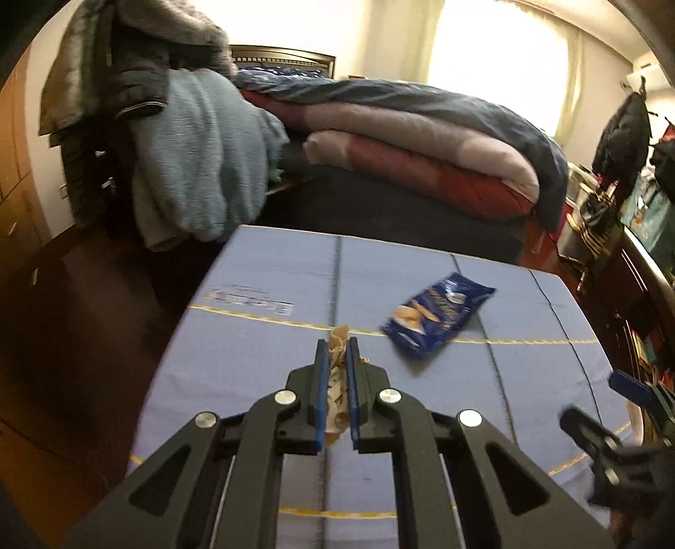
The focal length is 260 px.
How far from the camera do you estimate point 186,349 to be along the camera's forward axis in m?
0.19

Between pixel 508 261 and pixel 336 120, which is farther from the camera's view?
pixel 336 120

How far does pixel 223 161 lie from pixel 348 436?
0.47 meters

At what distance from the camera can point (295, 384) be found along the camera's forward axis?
84mm

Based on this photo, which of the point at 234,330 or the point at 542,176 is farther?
the point at 542,176

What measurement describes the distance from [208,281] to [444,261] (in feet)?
0.99

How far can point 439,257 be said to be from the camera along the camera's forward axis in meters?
0.34

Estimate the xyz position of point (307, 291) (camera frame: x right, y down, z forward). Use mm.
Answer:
(-33, 11, 266)

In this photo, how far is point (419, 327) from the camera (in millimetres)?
228

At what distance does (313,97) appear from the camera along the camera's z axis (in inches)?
21.95

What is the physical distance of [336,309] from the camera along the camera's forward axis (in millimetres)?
251

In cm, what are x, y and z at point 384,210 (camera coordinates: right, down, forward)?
(10.2, -15.8, 56.8)

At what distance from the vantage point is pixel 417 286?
0.29 metres

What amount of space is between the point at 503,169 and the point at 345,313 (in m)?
0.40

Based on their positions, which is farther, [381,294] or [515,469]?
[381,294]

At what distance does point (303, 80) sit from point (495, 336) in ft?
2.56

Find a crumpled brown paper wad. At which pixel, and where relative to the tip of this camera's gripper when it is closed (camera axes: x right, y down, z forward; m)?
(338, 372), offset (0.000, 0.006, -0.019)

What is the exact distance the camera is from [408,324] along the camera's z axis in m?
0.23
